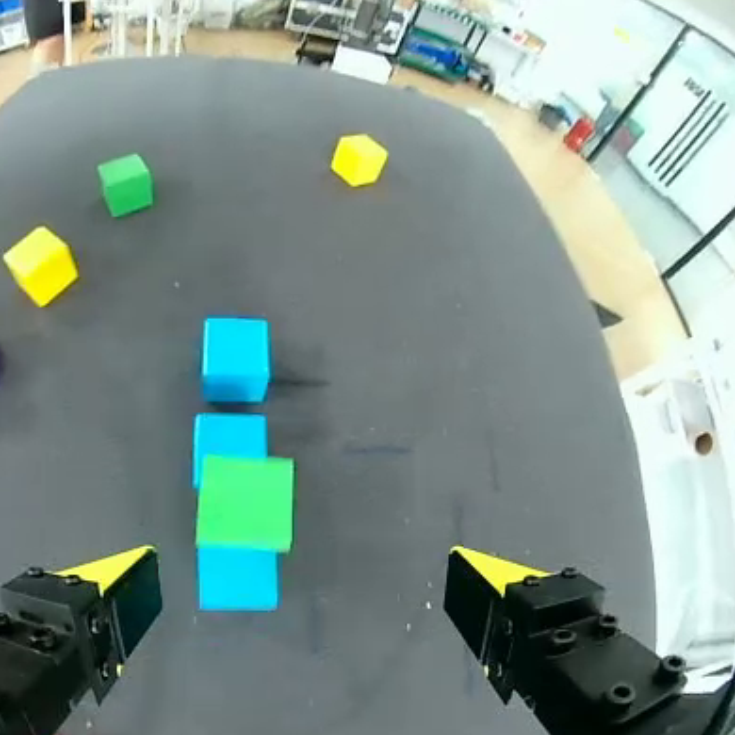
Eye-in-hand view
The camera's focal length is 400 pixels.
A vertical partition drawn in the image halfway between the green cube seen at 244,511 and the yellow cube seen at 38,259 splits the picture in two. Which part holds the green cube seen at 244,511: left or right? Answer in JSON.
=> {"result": "right"}
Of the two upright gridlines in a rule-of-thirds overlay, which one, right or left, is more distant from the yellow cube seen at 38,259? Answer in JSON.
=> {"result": "right"}
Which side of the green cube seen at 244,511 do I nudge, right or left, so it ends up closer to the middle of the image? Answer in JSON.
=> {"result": "left"}
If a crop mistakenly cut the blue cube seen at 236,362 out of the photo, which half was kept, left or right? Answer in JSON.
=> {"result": "right"}
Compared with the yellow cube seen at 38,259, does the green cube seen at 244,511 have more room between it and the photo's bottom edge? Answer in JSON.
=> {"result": "no"}
